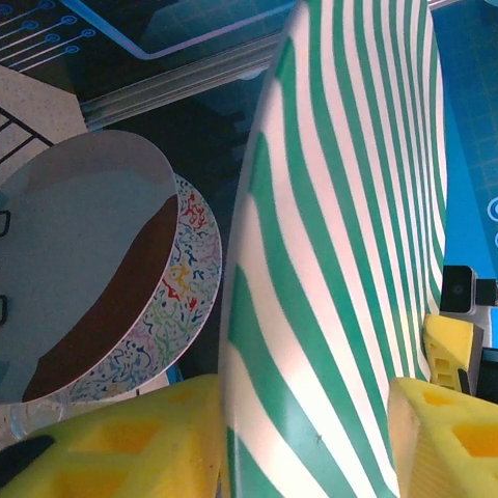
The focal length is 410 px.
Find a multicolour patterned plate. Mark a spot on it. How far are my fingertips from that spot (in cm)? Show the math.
Where the fingertips would meet: pixel (306, 396), depth ≈ 9.3 cm
Multicolour patterned plate: pixel (170, 324), depth ≈ 38.4 cm
Forward = object depth − fingertip depth = 38.4 − 9.3 = 29.1 cm
Right of the fingertips ≈ -12.5 cm
Down from the fingertips ≈ 3.8 cm
Distance = √(forward² + right² + down²) = √(29.1² + (-12.5)² + 3.8²) = 31.9 cm
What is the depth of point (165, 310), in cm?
39.0
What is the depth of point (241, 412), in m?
0.07
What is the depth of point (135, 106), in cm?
71.7
